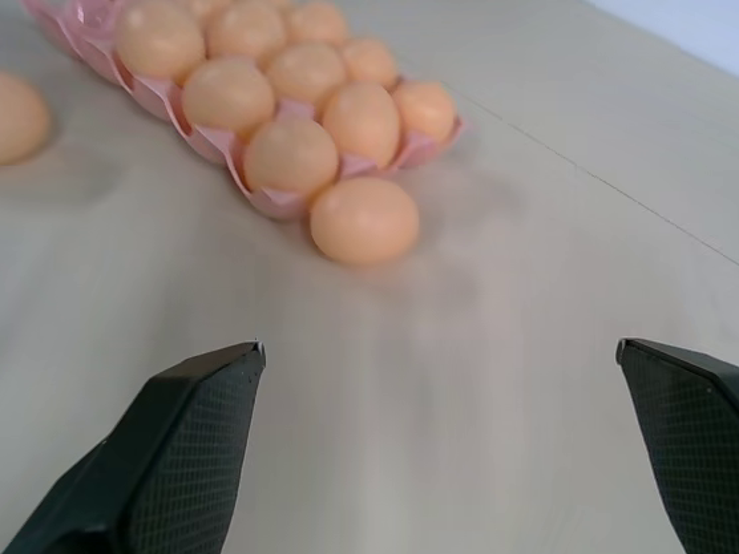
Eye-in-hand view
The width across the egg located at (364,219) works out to 1.8in.
